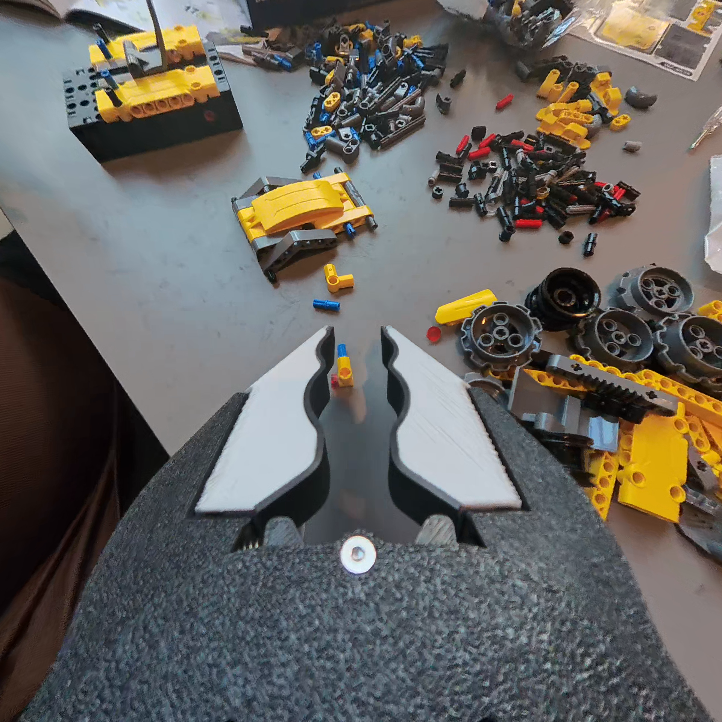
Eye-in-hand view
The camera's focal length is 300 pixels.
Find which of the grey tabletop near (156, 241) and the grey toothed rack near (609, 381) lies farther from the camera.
the grey tabletop
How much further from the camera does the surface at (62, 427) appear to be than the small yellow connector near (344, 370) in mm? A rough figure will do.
46 mm
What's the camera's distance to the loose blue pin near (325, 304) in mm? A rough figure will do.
176 mm
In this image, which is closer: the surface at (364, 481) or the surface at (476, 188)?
the surface at (364, 481)
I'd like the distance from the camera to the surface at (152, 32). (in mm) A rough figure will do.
209 mm
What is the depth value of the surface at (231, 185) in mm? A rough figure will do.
211 mm
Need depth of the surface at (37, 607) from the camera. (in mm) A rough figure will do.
183 mm
